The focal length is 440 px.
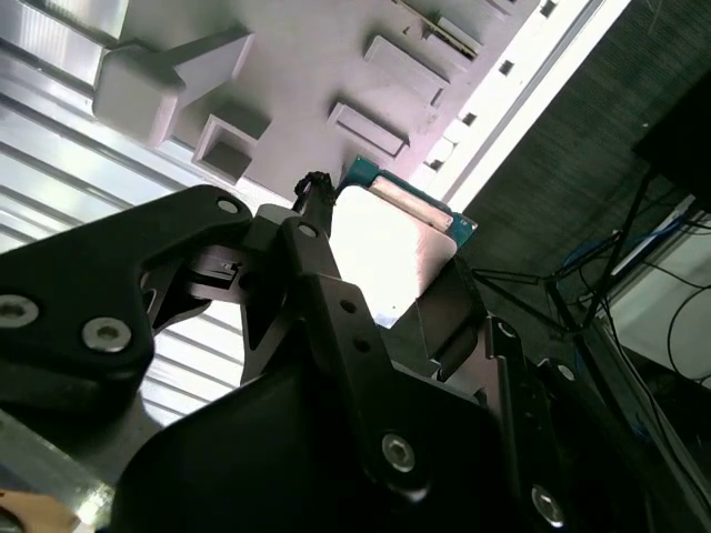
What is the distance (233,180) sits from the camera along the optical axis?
0.297 meters

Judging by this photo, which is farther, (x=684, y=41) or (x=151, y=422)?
(x=684, y=41)

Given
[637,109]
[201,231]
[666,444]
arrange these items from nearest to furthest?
[201,231] < [666,444] < [637,109]

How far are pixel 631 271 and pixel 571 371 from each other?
1291 mm

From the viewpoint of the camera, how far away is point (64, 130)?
0.331 meters

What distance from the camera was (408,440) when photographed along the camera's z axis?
0.067 m

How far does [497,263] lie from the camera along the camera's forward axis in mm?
1359

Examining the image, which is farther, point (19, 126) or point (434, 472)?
point (19, 126)

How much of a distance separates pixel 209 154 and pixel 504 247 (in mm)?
1167

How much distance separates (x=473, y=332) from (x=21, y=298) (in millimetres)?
103

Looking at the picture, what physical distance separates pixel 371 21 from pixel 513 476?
27.6cm

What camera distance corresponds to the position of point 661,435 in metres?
0.947

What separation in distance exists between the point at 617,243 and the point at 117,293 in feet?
4.133

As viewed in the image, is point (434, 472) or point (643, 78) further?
point (643, 78)

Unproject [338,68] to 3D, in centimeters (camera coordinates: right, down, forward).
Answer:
(-1.0, -12.9, 29.0)

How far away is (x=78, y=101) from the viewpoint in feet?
1.043

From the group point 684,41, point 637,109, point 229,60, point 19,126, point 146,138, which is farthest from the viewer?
point 637,109

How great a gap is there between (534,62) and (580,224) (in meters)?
1.129

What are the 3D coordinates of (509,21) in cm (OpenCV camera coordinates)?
(9.6, -14.9, 26.9)

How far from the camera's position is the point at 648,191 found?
119.2cm

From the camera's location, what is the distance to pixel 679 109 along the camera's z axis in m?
1.072

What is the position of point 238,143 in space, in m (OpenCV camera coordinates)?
(-0.085, -0.087, 0.321)

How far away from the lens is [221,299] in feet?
0.353
